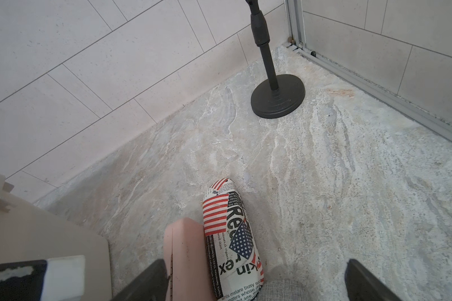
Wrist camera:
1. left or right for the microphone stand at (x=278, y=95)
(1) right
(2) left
1
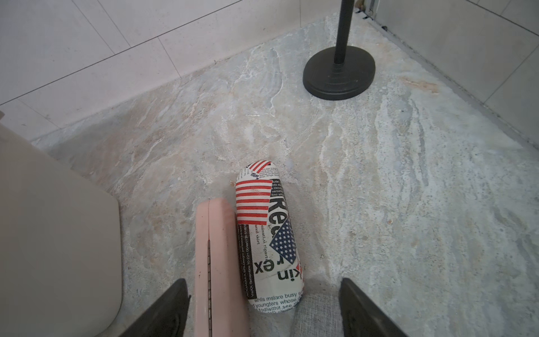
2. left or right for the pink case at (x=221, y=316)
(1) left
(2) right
1
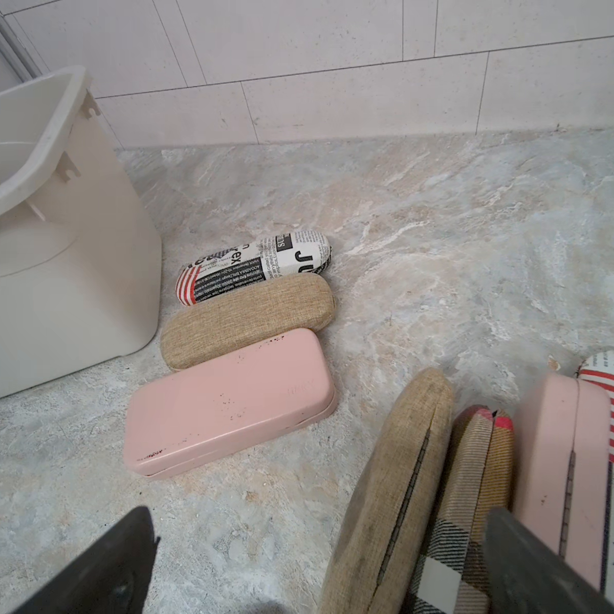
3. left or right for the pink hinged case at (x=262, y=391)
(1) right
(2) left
2
